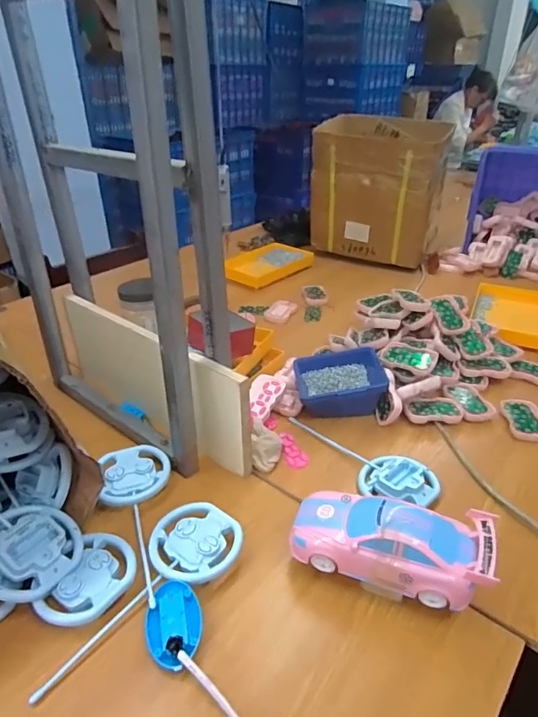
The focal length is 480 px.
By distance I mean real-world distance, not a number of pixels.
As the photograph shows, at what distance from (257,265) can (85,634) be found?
95.1cm

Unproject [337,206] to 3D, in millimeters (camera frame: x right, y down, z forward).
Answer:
(181, -400, 1276)

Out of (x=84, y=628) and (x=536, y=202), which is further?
(x=536, y=202)

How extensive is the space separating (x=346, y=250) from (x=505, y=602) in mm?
992

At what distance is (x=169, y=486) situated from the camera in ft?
2.096

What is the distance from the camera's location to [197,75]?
461 millimetres

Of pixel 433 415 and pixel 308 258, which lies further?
pixel 308 258

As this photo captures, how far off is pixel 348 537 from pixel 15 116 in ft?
2.183

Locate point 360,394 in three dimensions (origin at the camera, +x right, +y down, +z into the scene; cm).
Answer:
(14.0, 5.5, 73.0)

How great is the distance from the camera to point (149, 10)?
39.8 centimetres

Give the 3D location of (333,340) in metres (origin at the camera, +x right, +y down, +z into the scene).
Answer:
(0.121, -0.034, 0.906)

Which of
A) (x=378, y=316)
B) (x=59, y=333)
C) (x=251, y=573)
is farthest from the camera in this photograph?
(x=378, y=316)

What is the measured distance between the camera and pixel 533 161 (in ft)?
4.124

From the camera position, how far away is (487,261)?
49.01 inches

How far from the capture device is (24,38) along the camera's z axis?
0.607 m

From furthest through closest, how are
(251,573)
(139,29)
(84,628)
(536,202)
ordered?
(536,202), (251,573), (84,628), (139,29)

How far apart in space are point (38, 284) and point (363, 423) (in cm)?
54.8

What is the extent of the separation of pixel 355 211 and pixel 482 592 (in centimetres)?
97.9

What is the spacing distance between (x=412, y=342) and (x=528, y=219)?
715 mm

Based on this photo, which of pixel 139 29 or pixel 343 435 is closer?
pixel 139 29

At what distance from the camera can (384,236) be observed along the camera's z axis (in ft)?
4.151

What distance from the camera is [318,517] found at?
1.717 feet

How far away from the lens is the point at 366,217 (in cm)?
126.1
